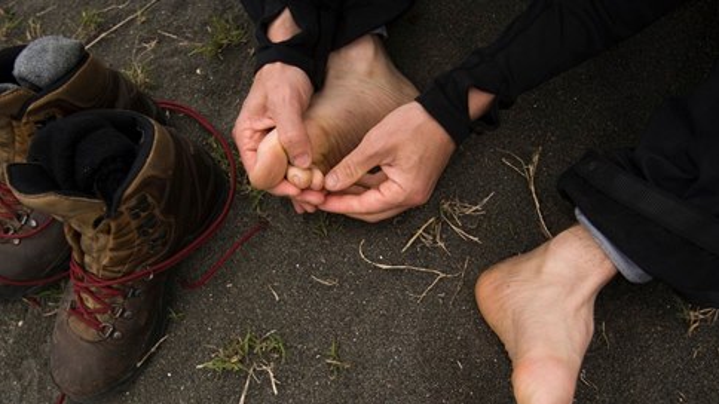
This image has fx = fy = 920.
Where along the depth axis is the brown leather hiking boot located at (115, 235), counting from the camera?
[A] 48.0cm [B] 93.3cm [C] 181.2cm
B
